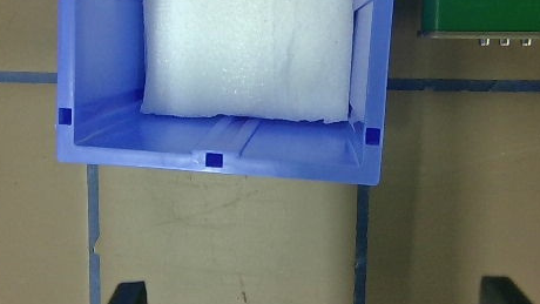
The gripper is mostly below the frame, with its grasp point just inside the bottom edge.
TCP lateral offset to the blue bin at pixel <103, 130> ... 12.7 centimetres left
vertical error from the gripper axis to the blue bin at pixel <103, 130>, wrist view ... 1.0 centimetres up
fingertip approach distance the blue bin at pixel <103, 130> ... 21.8 centimetres
